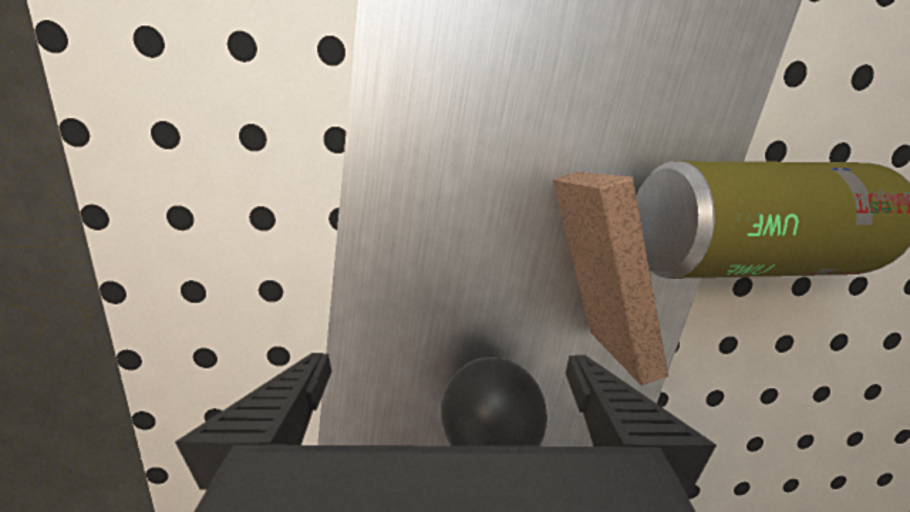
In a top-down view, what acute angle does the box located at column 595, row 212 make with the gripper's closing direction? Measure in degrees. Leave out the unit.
71
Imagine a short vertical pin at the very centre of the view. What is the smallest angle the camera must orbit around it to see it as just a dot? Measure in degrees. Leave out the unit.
16
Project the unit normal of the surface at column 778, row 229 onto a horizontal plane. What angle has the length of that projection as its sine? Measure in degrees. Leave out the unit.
2
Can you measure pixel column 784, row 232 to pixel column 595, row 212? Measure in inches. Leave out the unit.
4
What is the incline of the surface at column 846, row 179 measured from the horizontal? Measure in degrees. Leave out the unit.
49
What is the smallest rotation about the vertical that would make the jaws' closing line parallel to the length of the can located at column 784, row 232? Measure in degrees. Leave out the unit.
0
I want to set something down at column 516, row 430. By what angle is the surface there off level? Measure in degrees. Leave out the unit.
24
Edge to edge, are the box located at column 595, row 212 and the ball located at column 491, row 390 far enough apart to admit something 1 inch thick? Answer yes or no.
Yes.
